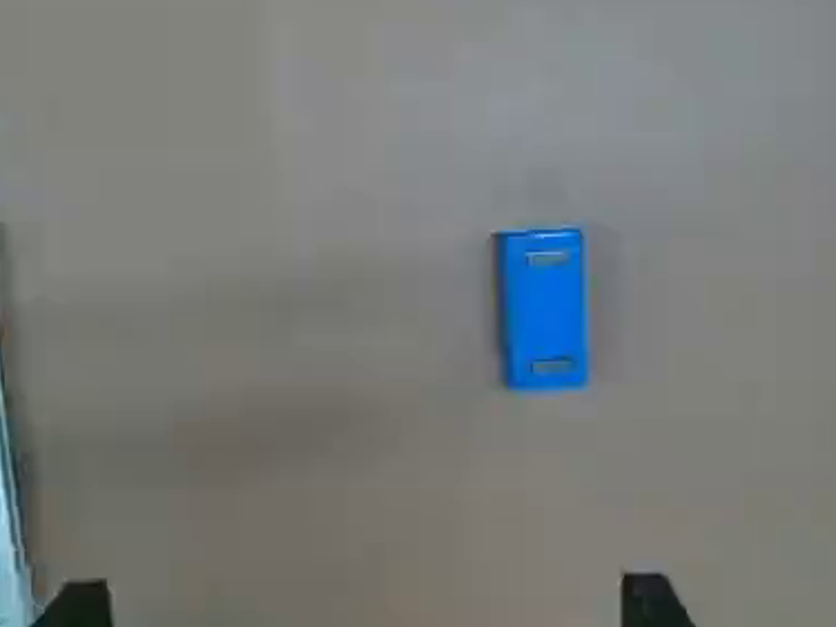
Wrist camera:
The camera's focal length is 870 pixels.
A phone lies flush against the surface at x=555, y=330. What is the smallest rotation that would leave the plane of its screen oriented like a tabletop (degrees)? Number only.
2
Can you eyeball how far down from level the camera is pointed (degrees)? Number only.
81
